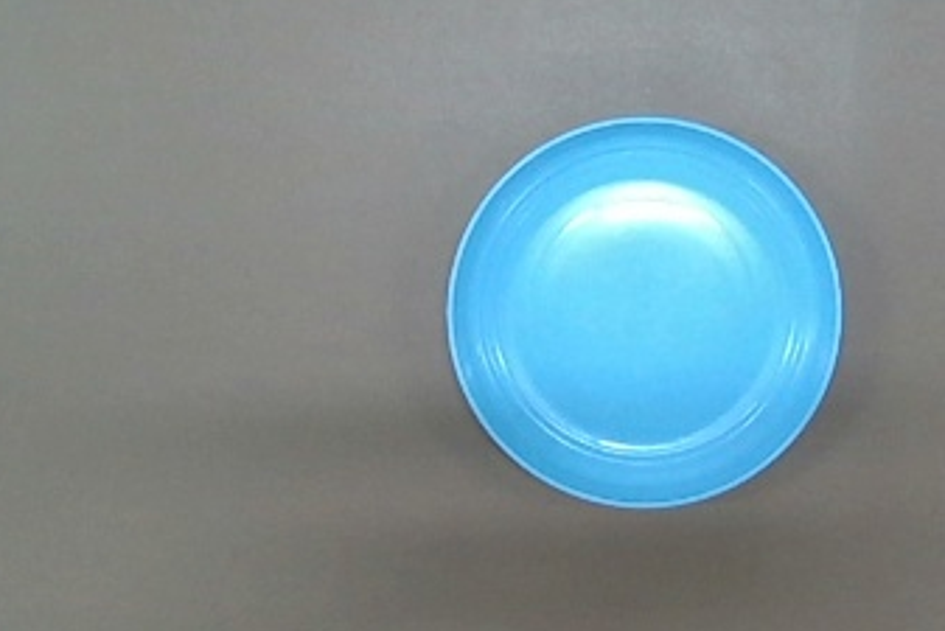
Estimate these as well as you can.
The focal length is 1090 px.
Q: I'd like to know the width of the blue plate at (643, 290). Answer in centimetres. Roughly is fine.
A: The blue plate at (643, 290): about 20 cm.
